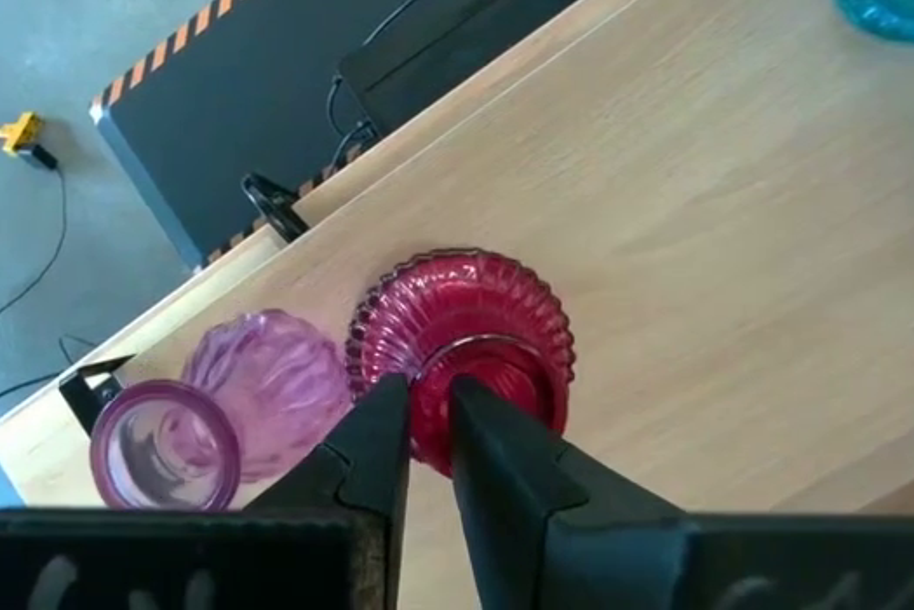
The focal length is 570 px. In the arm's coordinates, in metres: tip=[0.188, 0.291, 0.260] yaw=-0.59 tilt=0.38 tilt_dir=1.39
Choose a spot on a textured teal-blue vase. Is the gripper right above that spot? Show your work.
Textured teal-blue vase: at (899, 14)
Where the gripper would land: (456, 348)
Offset right in the image ≈ 0.152 m
Offset up in the image ≈ 0.118 m
Image right, in the arm's axes = (cos(yaw), sin(yaw)) = (cos(-0.59), sin(-0.59)) = (0.831, -0.556)
Image up, in the arm's axes = (-sin(yaw), cos(yaw)) = (0.556, 0.831)
Move = offset right × image right + offset up × image up = 0.152 × (0.831, -0.556) + 0.118 × (0.556, 0.831) = (0.192, 0.014) m
Goal = tip + move = (0.188, 0.291) + (0.192, 0.014) = (0.380, 0.305) m
Distance to move = √(0.192² + 0.014²) = 0.193 m
Lined up (within 0.02 m)? 0.193 ≥ 0.02, so no
